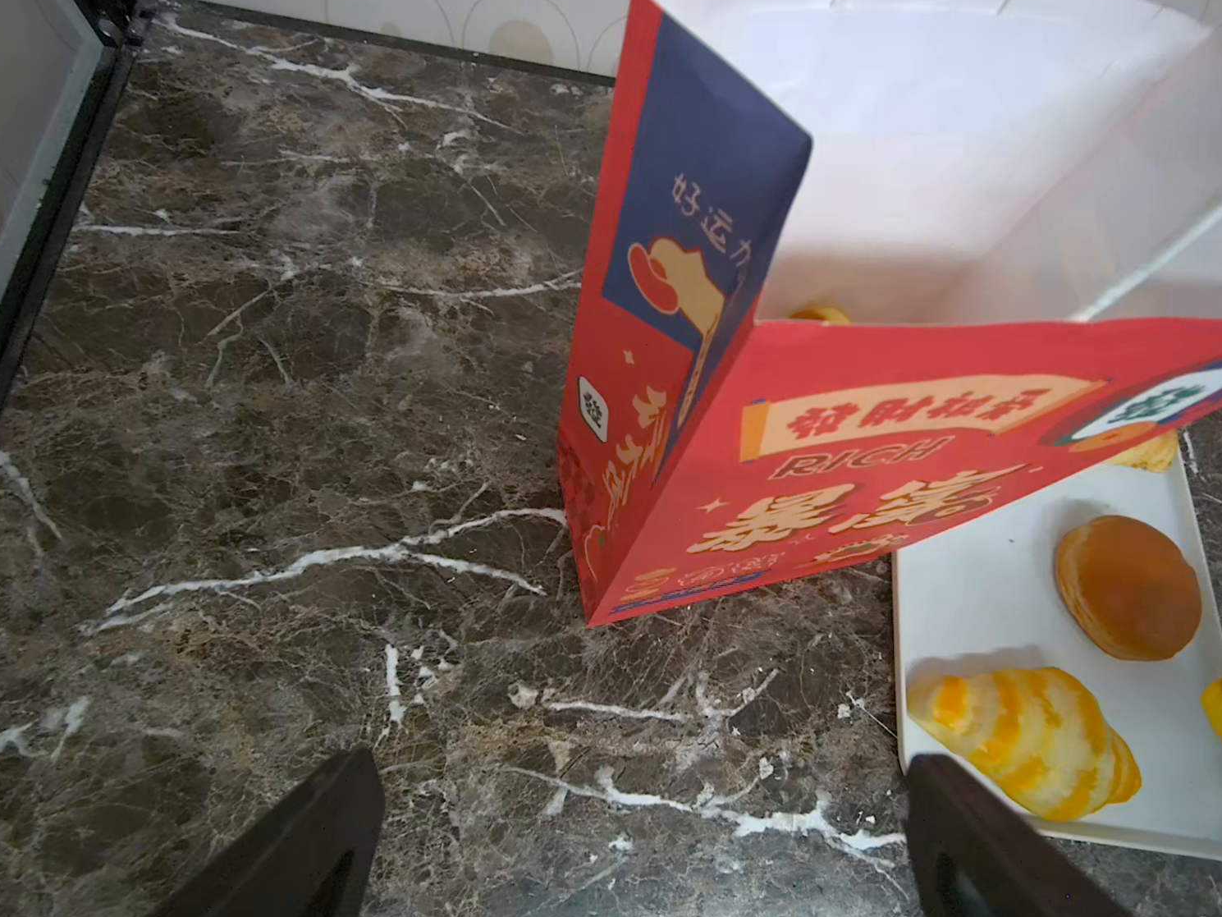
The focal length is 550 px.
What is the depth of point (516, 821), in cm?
29.7
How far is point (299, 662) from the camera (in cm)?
30.1
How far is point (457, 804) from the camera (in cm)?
29.4
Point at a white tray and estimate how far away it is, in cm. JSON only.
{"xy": [995, 625], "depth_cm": 39.3}
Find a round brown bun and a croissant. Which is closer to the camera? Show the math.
Round brown bun: pixel (1126, 577), depth ~ 38.0 cm
Croissant: pixel (1022, 721), depth ~ 33.0 cm
Depths: 33.0 < 38.0
Answer: croissant
